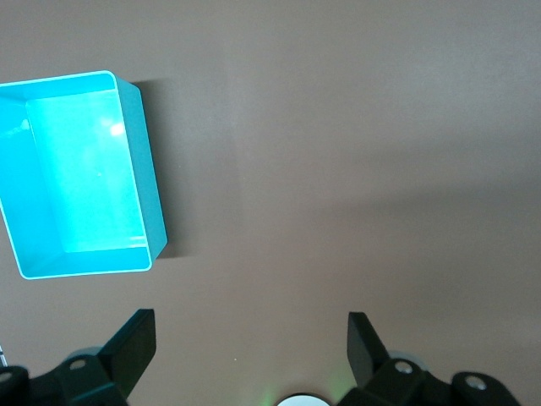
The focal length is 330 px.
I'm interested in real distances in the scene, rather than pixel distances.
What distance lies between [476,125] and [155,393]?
0.857 meters

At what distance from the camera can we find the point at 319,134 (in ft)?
1.922

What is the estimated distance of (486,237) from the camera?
0.610 metres

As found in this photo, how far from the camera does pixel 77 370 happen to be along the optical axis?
104 mm

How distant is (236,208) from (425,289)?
1.326 ft

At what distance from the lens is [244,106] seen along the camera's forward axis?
0.581 m

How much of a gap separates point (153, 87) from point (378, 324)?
2.064 feet

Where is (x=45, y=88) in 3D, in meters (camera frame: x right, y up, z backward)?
(-0.376, 0.195, -0.536)

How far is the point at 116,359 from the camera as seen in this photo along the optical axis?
11.5cm

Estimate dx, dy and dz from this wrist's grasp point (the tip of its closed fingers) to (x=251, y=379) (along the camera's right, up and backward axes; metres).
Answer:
(-0.037, -0.316, -0.549)

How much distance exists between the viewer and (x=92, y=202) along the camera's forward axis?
642 millimetres

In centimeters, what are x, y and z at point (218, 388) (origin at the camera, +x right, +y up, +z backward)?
(-12.2, -40.5, -72.4)

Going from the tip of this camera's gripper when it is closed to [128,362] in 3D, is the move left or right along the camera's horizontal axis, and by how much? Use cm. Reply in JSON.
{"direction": "left", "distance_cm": 4.5}

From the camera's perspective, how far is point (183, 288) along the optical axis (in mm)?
672

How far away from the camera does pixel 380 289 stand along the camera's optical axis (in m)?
0.647

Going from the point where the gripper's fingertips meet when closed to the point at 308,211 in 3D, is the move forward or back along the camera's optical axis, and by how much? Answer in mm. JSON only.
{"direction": "forward", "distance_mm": 455}

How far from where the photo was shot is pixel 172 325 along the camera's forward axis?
2.275ft

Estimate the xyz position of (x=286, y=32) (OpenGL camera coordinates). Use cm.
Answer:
(2.3, 29.3, -54.9)

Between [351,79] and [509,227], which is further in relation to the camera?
[509,227]

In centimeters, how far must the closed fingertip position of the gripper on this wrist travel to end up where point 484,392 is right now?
10.2

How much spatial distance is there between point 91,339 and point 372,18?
33.22 inches

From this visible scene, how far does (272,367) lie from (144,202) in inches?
17.30

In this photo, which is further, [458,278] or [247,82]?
[458,278]

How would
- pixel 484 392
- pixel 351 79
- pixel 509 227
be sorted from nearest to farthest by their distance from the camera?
pixel 484 392 → pixel 351 79 → pixel 509 227

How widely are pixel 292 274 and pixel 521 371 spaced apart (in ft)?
1.696

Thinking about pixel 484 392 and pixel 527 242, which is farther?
pixel 527 242

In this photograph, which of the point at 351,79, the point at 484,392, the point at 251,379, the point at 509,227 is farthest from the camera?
the point at 251,379
